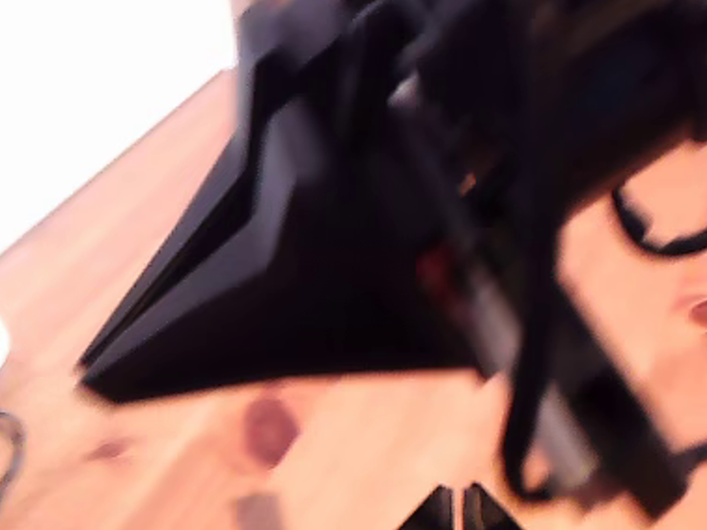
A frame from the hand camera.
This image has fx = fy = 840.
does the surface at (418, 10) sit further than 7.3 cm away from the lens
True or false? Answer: true
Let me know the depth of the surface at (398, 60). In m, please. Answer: 0.148 m
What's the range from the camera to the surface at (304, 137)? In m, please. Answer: 0.146 m
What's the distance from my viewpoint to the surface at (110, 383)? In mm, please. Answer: 178 mm
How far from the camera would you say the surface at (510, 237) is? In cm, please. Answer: 13.5 cm
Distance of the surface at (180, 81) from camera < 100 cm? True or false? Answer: true
